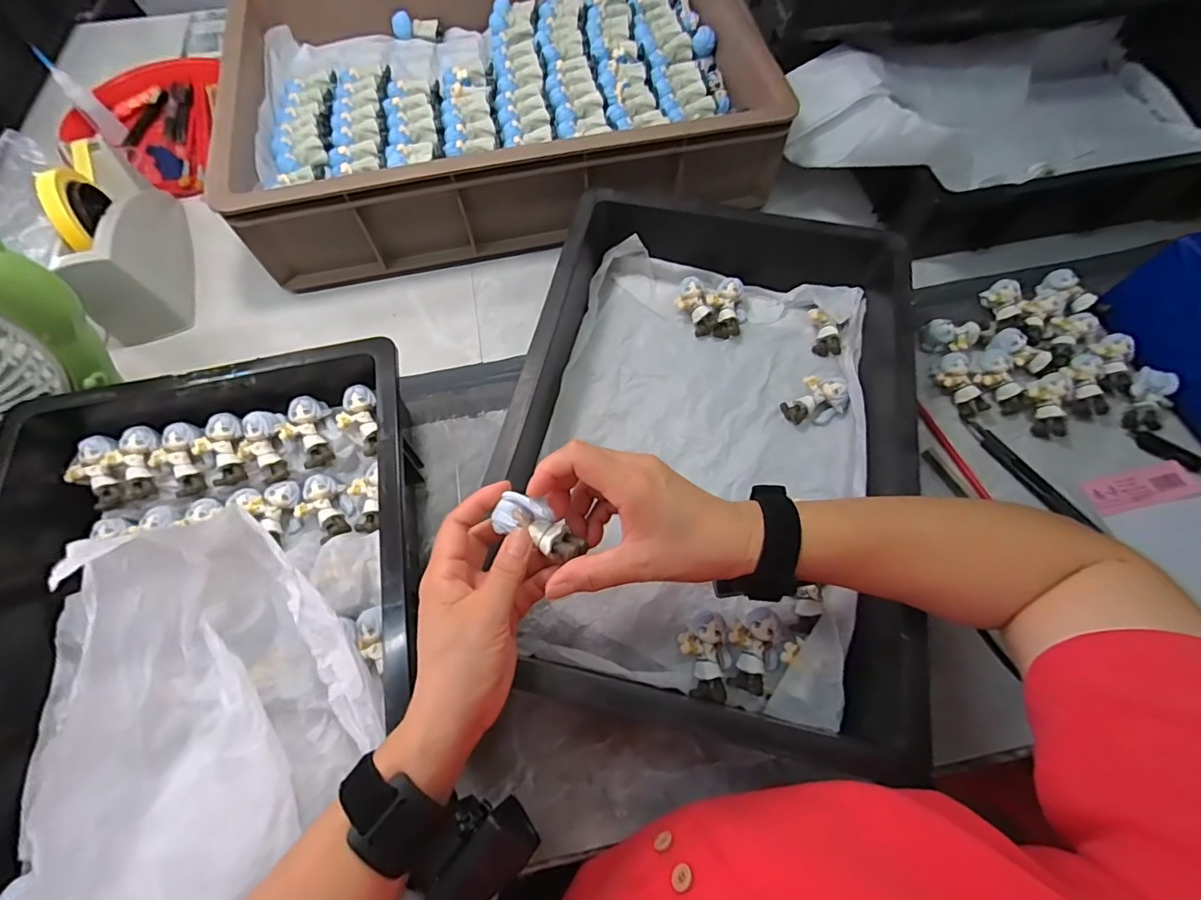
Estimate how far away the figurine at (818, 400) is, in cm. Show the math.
Edge pixels: (780, 403), (849, 403)
Actual size ~ 6.3 cm
Size in pixels = 849 - 780 = 69 px
Focal length ~ 510 px
Depth = focal length * actual size / size in pixels = 510 * 6.3 / 69 = 46.6 cm
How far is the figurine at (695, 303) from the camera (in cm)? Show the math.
Edge pixels: (682, 282), (712, 334)
Actual size ~ 6.1 cm
Size in pixels = sqrt((712 - 682)**2 + (334 - 282)**2) = 60 px
Depth = focal length * actual size / size in pixels = 510 * 6.1 / 60 = 51.9 cm
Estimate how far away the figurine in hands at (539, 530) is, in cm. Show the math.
Edge pixels: (495, 505), (587, 549)
Actual size ~ 6.2 cm
Size in pixels = sqrt((587 - 495)**2 + (549 - 505)**2) = 102 px
Depth = focal length * actual size / size in pixels = 510 * 6.2 / 102 = 31.0 cm
